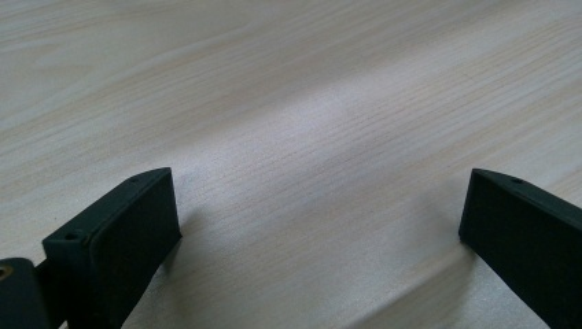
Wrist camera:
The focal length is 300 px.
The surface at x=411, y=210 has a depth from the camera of 103 millimeters.
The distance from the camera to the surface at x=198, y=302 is 91 millimeters.
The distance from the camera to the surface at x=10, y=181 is 108 millimeters.
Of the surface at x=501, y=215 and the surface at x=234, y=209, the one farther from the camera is the surface at x=234, y=209.
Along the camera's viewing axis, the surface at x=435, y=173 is 109 millimeters out.
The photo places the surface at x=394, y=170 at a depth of 110 millimeters.
